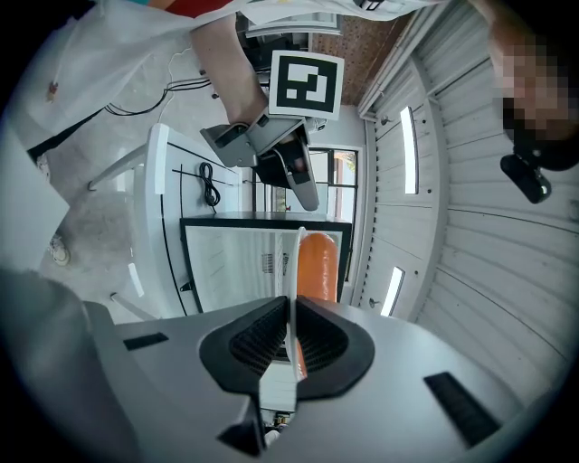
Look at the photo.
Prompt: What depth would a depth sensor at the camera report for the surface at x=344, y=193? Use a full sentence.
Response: In camera coordinates, the surface at x=344, y=193 has a depth of 328 cm.

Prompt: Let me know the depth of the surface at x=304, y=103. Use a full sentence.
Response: From the viewpoint of this photo, the surface at x=304, y=103 is 9 cm away.

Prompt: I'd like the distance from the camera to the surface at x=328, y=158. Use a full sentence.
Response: The surface at x=328, y=158 is at a depth of 315 cm.

